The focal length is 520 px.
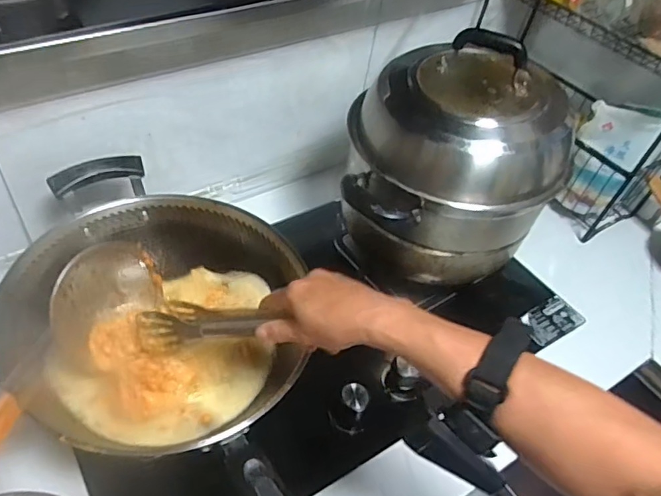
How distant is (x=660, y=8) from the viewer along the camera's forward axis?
83.2 centimetres

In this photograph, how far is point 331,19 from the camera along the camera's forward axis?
2.688 feet

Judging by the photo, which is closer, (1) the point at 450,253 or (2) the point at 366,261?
(1) the point at 450,253

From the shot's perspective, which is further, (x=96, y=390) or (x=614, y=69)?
(x=614, y=69)

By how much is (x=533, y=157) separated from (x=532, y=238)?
0.421m

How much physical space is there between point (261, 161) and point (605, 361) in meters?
0.681

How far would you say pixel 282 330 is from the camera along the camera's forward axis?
0.447m

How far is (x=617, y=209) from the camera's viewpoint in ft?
3.328

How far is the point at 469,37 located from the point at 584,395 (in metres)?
0.448

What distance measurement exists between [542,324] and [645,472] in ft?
1.677

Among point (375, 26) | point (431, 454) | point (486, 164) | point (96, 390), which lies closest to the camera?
point (431, 454)

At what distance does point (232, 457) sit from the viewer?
467 mm

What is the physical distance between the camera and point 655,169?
0.933 m

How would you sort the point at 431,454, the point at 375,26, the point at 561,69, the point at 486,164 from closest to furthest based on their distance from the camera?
the point at 431,454, the point at 486,164, the point at 375,26, the point at 561,69

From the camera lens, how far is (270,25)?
2.529 ft

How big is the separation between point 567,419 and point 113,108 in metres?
0.635

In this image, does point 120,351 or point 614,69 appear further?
point 614,69

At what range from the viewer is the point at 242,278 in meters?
0.686

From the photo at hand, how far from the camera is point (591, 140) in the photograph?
0.898 m

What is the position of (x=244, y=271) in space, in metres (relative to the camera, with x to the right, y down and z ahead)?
(-0.116, 0.033, 0.684)

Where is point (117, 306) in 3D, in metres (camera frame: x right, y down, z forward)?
(-0.250, 0.070, 0.589)

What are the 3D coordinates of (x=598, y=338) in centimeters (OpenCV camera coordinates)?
(45.8, 16.2, 94.1)

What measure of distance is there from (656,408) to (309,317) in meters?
0.725
